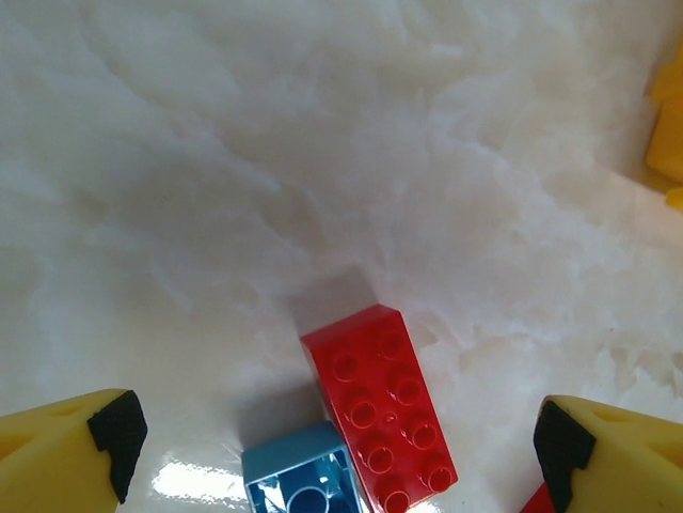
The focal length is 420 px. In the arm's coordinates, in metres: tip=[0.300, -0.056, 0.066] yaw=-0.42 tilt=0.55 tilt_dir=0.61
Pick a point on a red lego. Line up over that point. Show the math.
Red lego: at (364, 360)
Spot straight below the gripper: (290, 360)
Gap right in the picture ≈ 0.019 m
Gap up in the picture ≈ 0.003 m
Picture right, in the arm's axes = (cos(yaw), sin(yaw)) = (cos(-0.42), sin(-0.42)) = (0.913, -0.408)
Picture up, in the arm's axes = (-sin(yaw), cos(yaw)) = (0.408, 0.913)
Move = gap right × picture right + gap up × picture up = 0.019 × (0.913, -0.408) + 0.003 × (0.408, 0.913) = (0.019, -0.005) m
Goal = tip + move = (0.300, -0.056) + (0.019, -0.005) = (0.319, -0.061) m
Distance to move = √(0.019² + (-0.005)²) = 0.01965 m
Lined up already (within 0.02 m)? 0.01965 < 0.02, so yes
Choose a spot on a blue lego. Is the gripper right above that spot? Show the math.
Blue lego: at (300, 472)
Spot straight below the gripper: (290, 360)
Gap right in the picture ≈ 0.000 m
Gap up in the picture ≈ -0.032 m
Picture right, in the arm's axes = (cos(yaw), sin(yaw)) = (cos(-0.42), sin(-0.42)) = (0.913, -0.408)
Picture up, in the arm's axes = (-sin(yaw), cos(yaw)) = (0.408, 0.913)
Move = gap right × picture right + gap up × picture up = 0.000 × (0.913, -0.408) + (-0.032) × (0.408, 0.913) = (-0.013, -0.029) m
Goal = tip + move = (0.300, -0.056) + (-0.013, -0.029) = (0.287, -0.085) m
Distance to move = √((-0.013)² + (-0.029)²) = 0.032 m
Lined up (within 0.02 m)? 0.032 ≥ 0.02, so no
